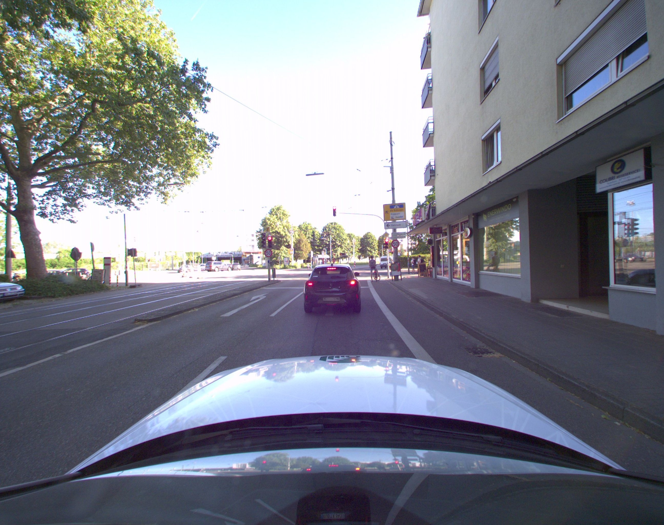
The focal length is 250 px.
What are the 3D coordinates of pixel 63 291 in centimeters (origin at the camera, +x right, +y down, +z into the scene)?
(-1503, 163, 1367)

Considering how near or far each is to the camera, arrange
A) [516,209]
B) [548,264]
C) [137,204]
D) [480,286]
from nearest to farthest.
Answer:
[548,264], [516,209], [480,286], [137,204]

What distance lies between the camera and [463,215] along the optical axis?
11048 mm

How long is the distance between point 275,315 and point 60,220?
70.9ft

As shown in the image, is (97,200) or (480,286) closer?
(480,286)

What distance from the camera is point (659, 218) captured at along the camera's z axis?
394 cm

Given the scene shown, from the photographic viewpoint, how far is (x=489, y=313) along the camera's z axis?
6099mm

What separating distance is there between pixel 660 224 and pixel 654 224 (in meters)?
0.06

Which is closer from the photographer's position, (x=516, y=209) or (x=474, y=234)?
(x=516, y=209)

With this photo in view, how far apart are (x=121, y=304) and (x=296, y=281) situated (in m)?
10.3

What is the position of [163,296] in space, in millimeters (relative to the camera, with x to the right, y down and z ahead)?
(-8282, 1656, 11875)

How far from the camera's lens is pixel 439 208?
49.2ft

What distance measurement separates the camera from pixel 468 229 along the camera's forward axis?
423 inches

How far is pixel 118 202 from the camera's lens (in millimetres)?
21250

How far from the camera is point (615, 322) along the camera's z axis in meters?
4.70

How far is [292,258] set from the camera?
56171mm

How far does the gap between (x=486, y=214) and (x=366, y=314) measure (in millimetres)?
6558

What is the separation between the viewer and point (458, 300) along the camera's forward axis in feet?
25.9

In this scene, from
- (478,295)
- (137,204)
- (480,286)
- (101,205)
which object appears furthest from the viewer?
(101,205)

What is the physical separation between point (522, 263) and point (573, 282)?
1.29 m

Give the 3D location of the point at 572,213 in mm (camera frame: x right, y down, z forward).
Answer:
(6556, -1302, 6914)

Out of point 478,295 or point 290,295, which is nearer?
point 478,295

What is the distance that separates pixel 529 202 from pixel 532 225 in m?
0.64
